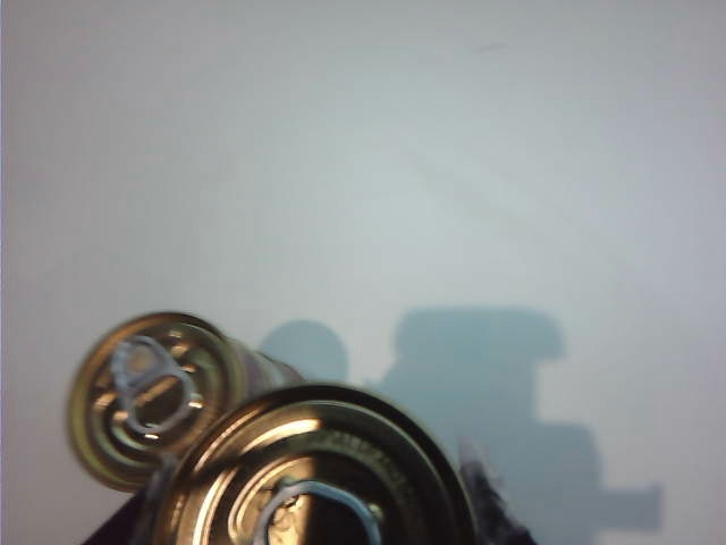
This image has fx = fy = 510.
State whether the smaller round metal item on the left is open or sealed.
It is sealed, with its pull tab still in place.

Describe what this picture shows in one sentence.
Two gold-coloured metal cans with pull tabs are seen from above against a plain pale surface, with bluish shadows beside them and dark, blurry shapes at the bottom edge.

In terms of depth, which comes first from the camera: the point at (563, 217) or the can near (312, 471)?
The can near (312, 471) is closest.

